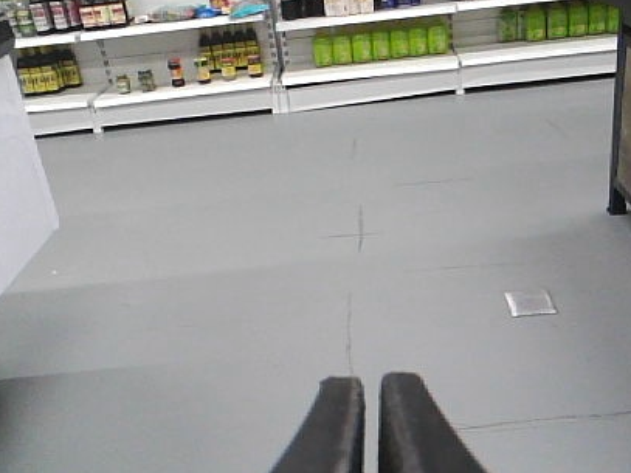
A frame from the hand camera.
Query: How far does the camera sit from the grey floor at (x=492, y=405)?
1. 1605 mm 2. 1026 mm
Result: 1
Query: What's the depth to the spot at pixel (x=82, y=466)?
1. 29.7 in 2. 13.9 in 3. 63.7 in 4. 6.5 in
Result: 3
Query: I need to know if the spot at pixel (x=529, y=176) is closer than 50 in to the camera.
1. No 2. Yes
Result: 1
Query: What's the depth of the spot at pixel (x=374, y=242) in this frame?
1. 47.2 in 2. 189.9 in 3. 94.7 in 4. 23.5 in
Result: 3
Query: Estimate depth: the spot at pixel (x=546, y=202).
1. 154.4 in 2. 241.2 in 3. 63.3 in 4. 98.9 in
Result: 4
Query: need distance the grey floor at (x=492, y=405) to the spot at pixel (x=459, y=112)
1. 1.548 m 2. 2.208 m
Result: 2
